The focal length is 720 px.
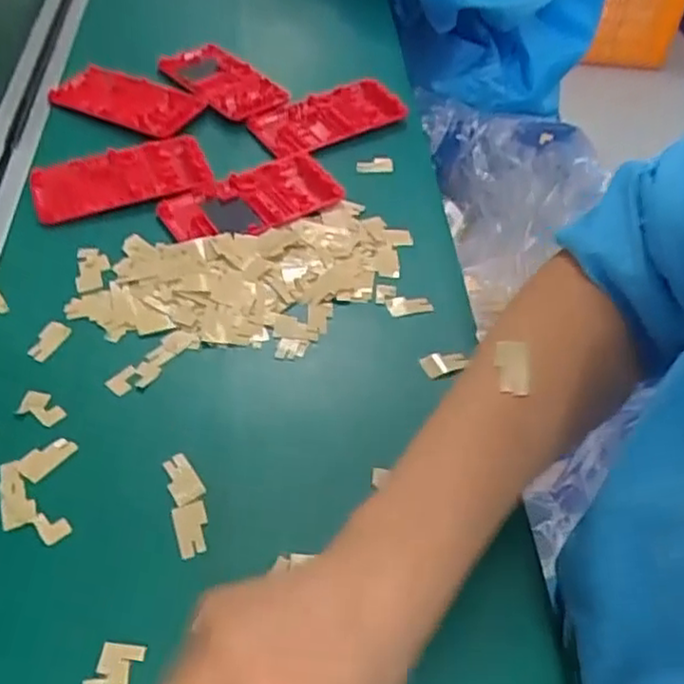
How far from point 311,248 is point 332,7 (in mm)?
415

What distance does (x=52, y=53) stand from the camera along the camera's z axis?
64.0 cm

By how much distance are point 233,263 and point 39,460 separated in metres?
0.171

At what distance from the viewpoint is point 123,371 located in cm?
41.0

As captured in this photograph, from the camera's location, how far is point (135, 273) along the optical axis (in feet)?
1.512

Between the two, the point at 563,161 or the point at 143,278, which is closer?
the point at 143,278

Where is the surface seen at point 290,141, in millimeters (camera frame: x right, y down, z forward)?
(-41, -159, 566)

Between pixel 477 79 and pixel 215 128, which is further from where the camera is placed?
pixel 477 79

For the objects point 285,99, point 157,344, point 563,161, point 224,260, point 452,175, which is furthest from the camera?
point 452,175

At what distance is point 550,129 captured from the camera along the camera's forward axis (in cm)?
85.4

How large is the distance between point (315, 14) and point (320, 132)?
0.297m

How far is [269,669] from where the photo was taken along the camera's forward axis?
232 millimetres

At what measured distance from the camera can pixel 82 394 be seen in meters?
0.399

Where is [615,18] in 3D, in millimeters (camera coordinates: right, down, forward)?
(673, -797, 1765)

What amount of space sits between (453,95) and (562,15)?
0.550ft

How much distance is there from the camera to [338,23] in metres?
0.799

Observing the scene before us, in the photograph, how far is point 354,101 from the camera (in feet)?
1.937

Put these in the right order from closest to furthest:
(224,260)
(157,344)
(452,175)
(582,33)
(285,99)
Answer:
(157,344) < (224,260) < (285,99) < (452,175) < (582,33)

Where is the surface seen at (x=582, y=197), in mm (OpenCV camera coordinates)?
(261, -157, 777)

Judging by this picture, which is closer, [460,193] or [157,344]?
[157,344]

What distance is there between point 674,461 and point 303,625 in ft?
0.472

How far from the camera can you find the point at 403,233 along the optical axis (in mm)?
500

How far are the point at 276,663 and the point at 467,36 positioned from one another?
0.797 m
